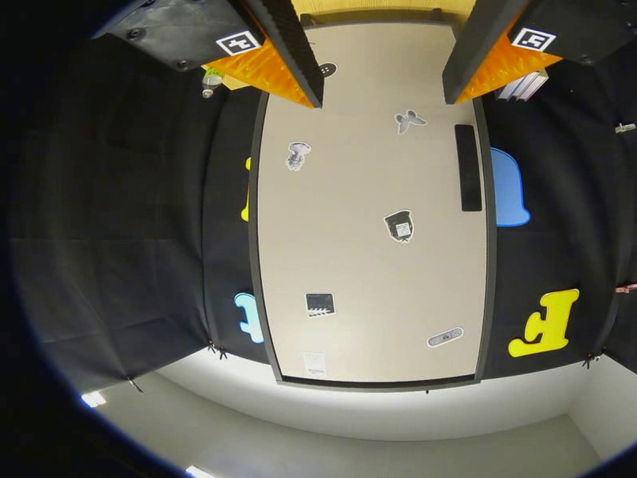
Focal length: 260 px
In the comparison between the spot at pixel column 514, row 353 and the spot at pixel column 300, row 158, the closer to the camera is the spot at pixel column 300, row 158.
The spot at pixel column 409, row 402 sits 94.3 cm from the camera.
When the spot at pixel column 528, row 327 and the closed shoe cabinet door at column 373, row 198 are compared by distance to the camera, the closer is the closed shoe cabinet door at column 373, row 198.
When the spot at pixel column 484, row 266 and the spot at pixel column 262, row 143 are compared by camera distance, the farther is the spot at pixel column 262, row 143.
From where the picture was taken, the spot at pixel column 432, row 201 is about 36.2 cm away.
